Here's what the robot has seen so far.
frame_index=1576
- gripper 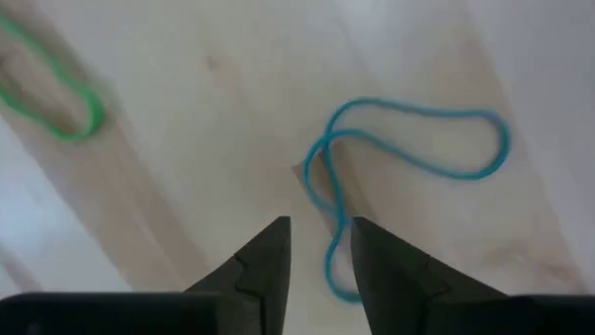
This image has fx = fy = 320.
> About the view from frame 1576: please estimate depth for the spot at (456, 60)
About 128 millimetres.
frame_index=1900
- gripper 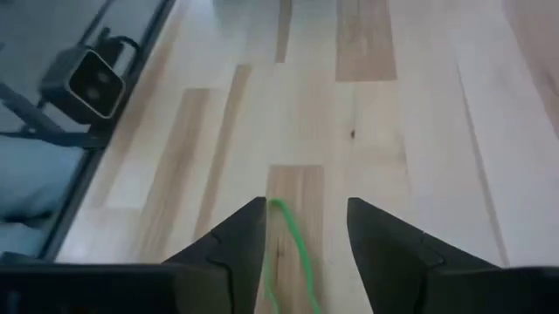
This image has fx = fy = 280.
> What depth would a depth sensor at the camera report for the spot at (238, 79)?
The camera is 247 millimetres from the spot at (238, 79).
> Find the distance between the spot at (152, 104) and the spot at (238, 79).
About 79 millimetres.
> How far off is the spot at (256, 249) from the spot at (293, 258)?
Around 91 millimetres, point to point.
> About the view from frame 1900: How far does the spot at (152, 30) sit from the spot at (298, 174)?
Straight line: 241 millimetres.
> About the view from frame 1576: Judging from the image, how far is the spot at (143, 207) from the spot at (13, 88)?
I'd say 69 millimetres.
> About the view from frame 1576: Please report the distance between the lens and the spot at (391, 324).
It's 75 millimetres away.
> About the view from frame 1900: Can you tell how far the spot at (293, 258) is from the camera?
It's about 169 millimetres away.
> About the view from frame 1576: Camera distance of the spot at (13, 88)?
About 128 millimetres.
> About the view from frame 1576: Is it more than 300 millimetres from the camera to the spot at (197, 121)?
no
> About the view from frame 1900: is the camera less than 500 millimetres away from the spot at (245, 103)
yes
